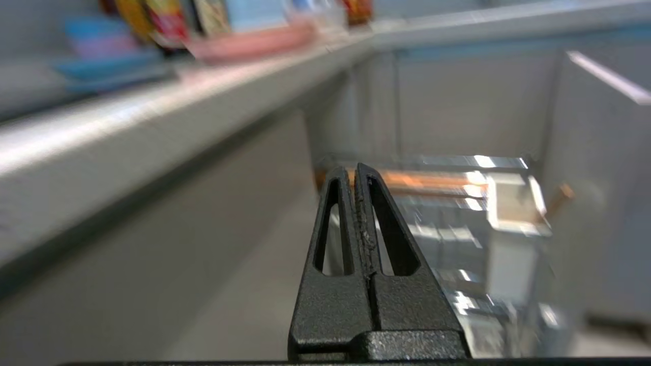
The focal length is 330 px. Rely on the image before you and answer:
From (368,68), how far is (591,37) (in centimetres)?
43.5

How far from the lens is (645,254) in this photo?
2.528 feet

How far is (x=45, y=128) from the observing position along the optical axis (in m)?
0.209

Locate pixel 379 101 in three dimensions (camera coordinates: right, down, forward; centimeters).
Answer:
(13.6, -21.6, 82.3)

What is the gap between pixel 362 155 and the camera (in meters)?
0.839

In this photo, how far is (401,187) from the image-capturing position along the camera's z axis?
67.0 centimetres

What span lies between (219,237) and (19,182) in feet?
0.642

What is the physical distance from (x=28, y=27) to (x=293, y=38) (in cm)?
58.1

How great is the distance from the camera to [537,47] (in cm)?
65.3

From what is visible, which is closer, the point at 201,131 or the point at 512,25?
the point at 201,131

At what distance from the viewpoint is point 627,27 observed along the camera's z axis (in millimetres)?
592

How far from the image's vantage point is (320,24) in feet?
1.943

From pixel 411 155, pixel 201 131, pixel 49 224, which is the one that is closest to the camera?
pixel 49 224

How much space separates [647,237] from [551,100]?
408mm

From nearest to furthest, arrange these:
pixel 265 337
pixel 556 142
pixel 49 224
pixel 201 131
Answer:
1. pixel 49 224
2. pixel 201 131
3. pixel 265 337
4. pixel 556 142

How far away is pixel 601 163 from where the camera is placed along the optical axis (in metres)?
0.415

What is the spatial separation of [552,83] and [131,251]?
2.611 feet

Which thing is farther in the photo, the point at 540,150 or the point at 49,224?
the point at 540,150

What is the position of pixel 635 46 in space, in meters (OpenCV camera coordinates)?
(0.575, -0.262, 0.601)

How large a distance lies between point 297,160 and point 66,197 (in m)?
0.336

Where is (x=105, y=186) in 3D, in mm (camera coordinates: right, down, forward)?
(-133, -1, 198)

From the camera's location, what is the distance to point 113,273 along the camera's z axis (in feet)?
0.775

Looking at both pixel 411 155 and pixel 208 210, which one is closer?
pixel 208 210
